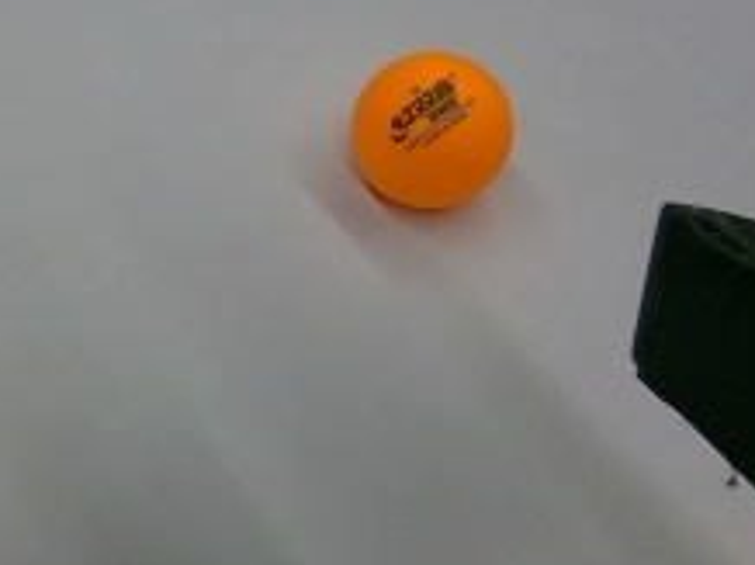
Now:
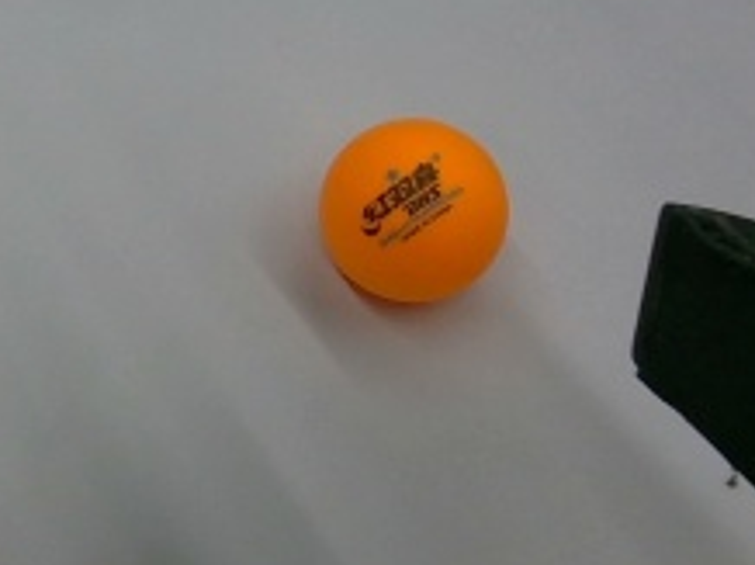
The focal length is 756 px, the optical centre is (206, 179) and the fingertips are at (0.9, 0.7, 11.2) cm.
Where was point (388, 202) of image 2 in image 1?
[412, 112]
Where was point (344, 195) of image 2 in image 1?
[374, 112]
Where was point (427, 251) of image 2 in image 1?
[446, 154]
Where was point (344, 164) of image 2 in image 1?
[373, 87]
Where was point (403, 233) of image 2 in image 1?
[426, 138]
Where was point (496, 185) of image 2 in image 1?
[503, 101]
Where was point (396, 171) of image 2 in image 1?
[419, 87]
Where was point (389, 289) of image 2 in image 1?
[410, 194]
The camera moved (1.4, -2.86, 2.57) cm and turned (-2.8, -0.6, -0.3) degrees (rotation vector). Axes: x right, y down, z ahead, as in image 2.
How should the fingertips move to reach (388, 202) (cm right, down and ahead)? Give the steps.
In image 1: (412, 112)
Lens distortion: small
With the camera's turn undone = (412, 112) rotated by (2.8, 0.6, 0.3) degrees = (422, 75)
Disparity in y = 75 - 202 = -127 px
Pixels from centre = 75 - 179 = -104 px
Depth = (focal length * move down - pixels from centre * move ahead) / disparity = (756 * (-2.86) - (-104) * 2.57) / (-127) = (-2162.16 - (-267.28)) / (-127) = -1894.88 / (-127) = 14.9 cm
Right of the camera = (x - centre x) * depth / focal length = (388 - 206) * 14.9 / 756 = 3.6 cm
Down from the camera = (y - centre y) * depth / focal length = (202 - 179) * 14.9 / 756 = 0.5 cm
Offset = (right, down, depth) - fingertips = (3.6, 0.5, 14.9) - (0.9, 0.7, 11.2) = (2.7, -0.2, 3.7) cm
Between the fingers? no
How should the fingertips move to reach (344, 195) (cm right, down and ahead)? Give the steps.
In image 1: (374, 112)
Lens distortion: small
With the camera's turn undone = (374, 112) rotated by (2.8, 0.6, 0.3) degrees = (384, 75)
Disparity in y = 75 - 195 = -120 px
Pixels from centre = 75 - 179 = -104 px
Depth = (focal length * move down - pixels from centre * move ahead) / disparity = (756 * (-2.86) - (-104) * 2.57) / (-120) = (-2162.16 - (-267.28)) / (-120) = -1894.88 / (-120) = 15.8 cm
Right of the camera = (x - centre x) * depth / focal length = (344 - 206) * 15.8 / 756 = 2.9 cm
Down from the camera = (y - centre y) * depth / focal length = (195 - 179) * 15.8 / 756 = 0.3 cm
Offset = (right, down, depth) - fingertips = (2.9, 0.3, 15.8) - (0.9, 0.7, 11.2) = (2.0, -0.4, 4.6) cm
Between the fingers? no
